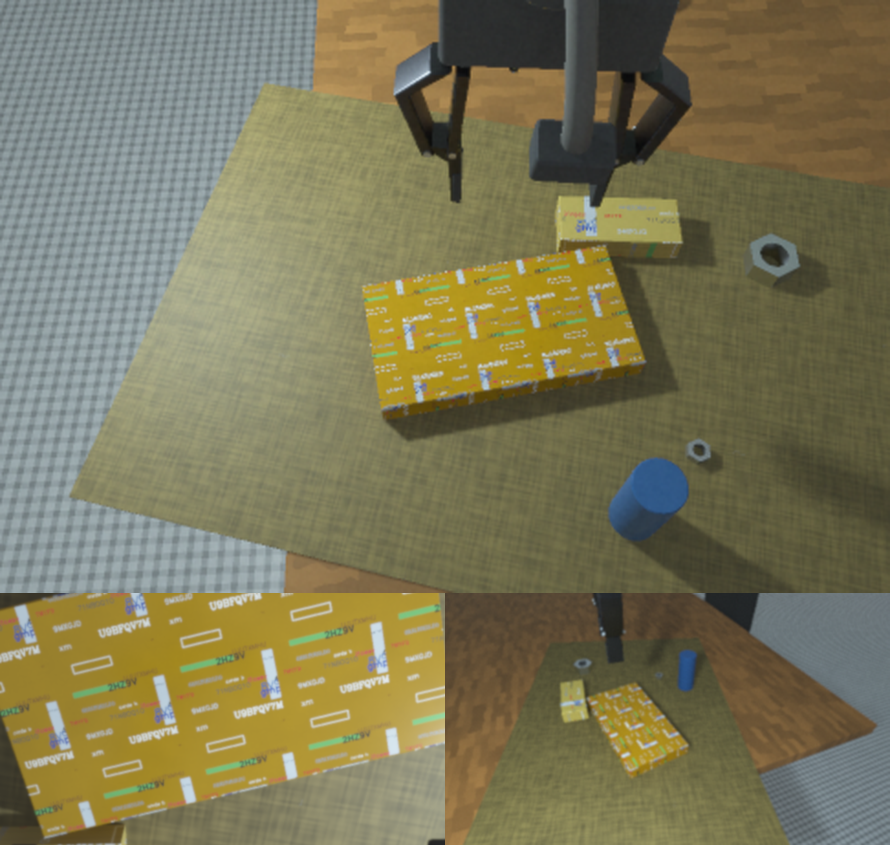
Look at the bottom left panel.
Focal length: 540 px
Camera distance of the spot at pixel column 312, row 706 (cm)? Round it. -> I'd say 26cm.
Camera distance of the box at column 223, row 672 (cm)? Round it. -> I'd say 26cm.
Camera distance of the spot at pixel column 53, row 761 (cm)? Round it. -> I'd say 26cm.
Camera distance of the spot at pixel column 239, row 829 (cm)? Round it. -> I'd say 30cm.
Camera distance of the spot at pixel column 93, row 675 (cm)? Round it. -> I'd say 25cm.
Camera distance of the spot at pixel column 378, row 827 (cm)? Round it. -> I'd say 31cm.
